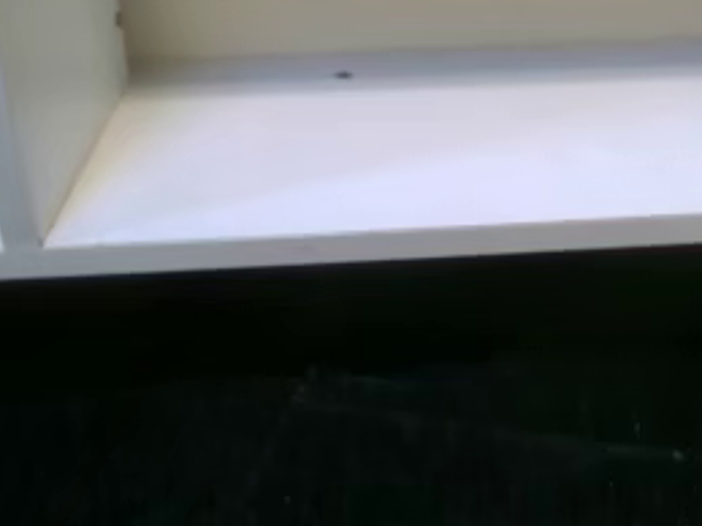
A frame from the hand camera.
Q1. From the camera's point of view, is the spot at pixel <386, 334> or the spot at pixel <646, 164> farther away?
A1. the spot at pixel <386, 334>

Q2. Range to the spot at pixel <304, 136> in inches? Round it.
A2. about 15 in

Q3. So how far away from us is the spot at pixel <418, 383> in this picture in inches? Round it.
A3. about 15 in

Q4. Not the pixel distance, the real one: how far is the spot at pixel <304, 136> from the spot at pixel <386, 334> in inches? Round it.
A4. about 4 in

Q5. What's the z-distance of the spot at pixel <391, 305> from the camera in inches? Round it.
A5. about 17 in

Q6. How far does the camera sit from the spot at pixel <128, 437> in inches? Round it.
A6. about 14 in

